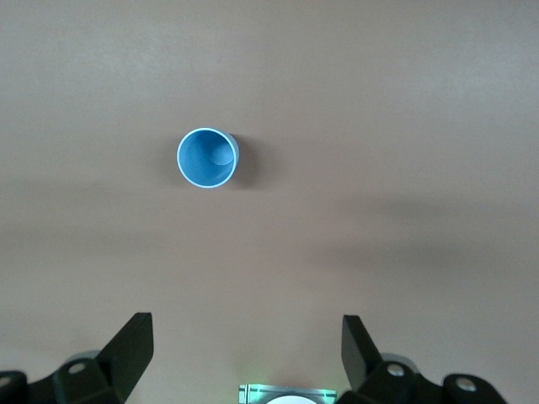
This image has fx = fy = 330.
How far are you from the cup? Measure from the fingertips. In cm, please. Close to 39.0 cm.
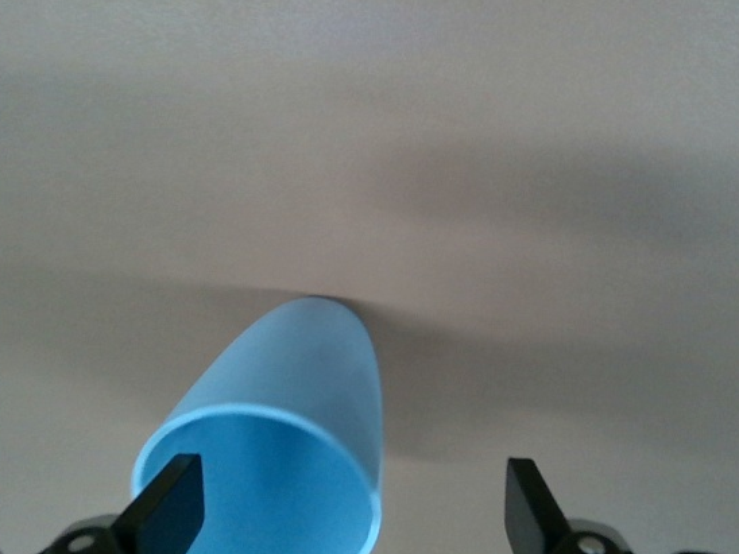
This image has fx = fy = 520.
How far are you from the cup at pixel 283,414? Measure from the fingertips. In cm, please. Close to 3.4 cm.
